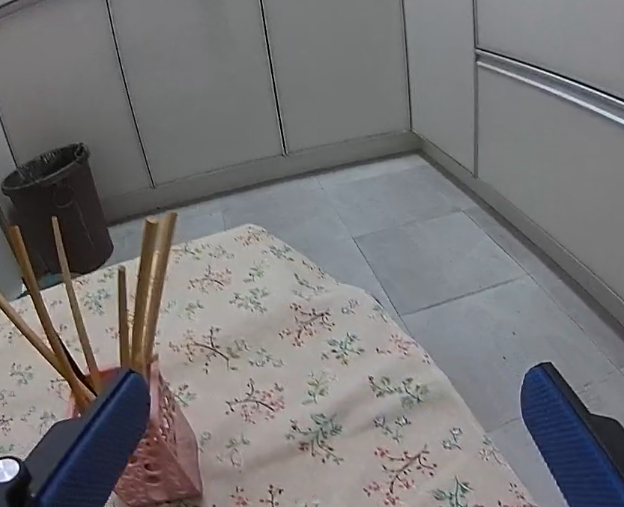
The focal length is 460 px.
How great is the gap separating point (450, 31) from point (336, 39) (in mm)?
346

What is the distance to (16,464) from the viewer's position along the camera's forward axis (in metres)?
0.066

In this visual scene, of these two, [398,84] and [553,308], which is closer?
[553,308]

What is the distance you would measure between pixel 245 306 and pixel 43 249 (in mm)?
823

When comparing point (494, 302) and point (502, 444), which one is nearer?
point (502, 444)

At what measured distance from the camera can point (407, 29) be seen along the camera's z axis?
3.958ft

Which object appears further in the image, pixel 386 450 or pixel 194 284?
pixel 194 284

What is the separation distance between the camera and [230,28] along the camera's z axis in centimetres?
111.9

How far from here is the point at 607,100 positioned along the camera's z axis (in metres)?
0.580

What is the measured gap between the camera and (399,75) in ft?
4.260

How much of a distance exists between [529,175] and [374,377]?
0.654 metres

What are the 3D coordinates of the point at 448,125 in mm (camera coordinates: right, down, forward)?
(359, -340, 1155)

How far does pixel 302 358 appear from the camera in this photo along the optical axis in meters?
0.452

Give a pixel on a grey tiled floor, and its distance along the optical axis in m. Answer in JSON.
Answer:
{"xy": [420, 228], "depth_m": 1.100}

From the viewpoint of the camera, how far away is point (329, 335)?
1.558 feet

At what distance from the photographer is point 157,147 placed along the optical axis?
1.251m

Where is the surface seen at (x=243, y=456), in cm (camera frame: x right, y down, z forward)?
(-5.8, 17.0, 35.8)

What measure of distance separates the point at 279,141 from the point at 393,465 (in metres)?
1.128
